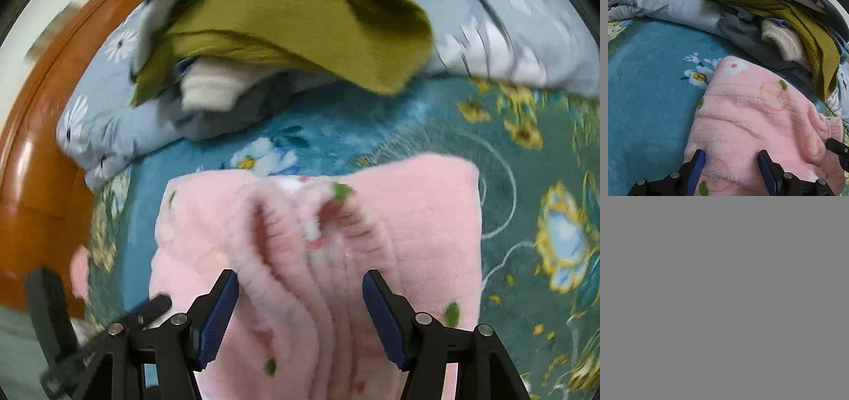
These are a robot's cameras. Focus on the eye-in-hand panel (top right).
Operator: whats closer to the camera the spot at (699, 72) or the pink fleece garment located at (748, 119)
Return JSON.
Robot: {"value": "pink fleece garment located at (748, 119)"}
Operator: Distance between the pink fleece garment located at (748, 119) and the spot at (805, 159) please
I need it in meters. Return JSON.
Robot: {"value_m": 0.11}
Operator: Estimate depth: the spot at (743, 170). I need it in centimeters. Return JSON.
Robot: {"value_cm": 9}
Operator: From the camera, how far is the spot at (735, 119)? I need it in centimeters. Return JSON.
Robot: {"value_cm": 11}
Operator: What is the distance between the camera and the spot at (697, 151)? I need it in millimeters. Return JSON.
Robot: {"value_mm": 95}
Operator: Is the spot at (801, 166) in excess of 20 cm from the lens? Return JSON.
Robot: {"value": false}
